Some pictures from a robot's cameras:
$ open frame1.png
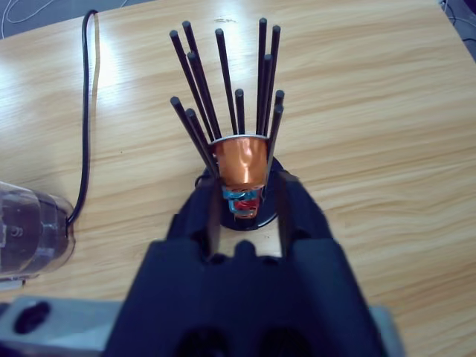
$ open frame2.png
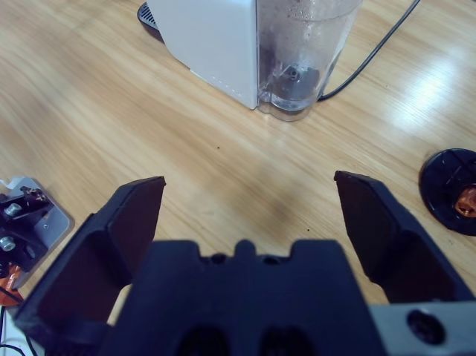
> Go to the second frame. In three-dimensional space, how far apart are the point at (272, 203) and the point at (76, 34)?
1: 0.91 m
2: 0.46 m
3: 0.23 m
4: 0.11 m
2: 0.46 m
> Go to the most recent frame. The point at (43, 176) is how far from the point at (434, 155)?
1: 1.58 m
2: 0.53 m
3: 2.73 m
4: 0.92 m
2: 0.53 m
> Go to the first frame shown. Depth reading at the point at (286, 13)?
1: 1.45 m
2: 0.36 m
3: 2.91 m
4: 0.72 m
2: 0.36 m
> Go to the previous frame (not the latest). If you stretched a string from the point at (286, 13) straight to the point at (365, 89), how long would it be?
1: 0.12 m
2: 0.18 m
2: 0.18 m
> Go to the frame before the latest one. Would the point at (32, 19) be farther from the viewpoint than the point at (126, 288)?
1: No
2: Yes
2: Yes
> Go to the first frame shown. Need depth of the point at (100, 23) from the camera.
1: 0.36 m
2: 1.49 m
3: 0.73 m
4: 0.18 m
1: 0.36 m
